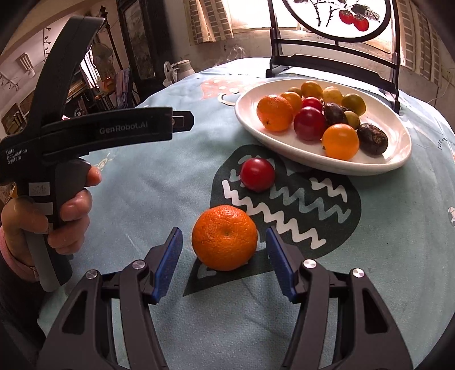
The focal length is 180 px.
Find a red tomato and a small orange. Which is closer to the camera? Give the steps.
Red tomato: pixel (308, 102), depth ≈ 20.2 cm
Small orange: pixel (225, 233), depth ≈ 10.5 cm
Compare the depths: 10.5 < 20.2
Closer: small orange
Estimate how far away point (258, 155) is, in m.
0.179
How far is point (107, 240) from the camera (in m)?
0.147
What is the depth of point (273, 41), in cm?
33.7
